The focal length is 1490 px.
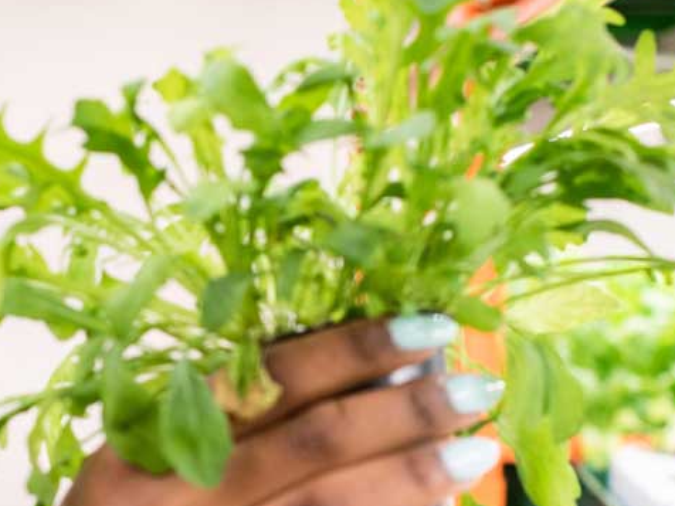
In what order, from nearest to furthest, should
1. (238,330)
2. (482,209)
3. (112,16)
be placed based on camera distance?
(482,209) → (238,330) → (112,16)

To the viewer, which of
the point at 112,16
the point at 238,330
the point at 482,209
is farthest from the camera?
the point at 112,16

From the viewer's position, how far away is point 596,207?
692 centimetres

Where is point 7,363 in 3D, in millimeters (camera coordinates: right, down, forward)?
(-1175, 393, 5211)

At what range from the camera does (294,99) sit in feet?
2.71

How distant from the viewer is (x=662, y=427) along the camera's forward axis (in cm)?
302

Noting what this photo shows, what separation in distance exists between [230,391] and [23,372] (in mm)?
4565

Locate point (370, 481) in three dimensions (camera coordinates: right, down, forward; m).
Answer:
(0.02, 0.12, 0.79)

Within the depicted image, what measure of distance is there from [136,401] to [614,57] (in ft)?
1.00

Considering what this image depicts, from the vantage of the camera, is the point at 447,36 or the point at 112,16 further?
the point at 112,16

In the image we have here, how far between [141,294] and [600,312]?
32 cm

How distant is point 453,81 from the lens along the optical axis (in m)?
0.84

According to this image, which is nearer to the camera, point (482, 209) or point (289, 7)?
point (482, 209)

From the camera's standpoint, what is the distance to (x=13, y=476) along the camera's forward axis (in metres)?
5.20

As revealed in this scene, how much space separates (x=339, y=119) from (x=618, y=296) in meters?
0.26

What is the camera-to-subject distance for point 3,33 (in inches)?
205

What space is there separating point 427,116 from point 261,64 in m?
4.64

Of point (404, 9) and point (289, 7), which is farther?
point (289, 7)

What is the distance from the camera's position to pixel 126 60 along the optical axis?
5.29 metres

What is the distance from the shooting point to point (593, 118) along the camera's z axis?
84 centimetres

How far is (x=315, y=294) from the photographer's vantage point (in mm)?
877

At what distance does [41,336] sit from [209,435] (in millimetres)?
4578

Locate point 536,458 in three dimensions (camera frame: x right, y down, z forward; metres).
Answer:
(0.11, 0.11, 0.84)
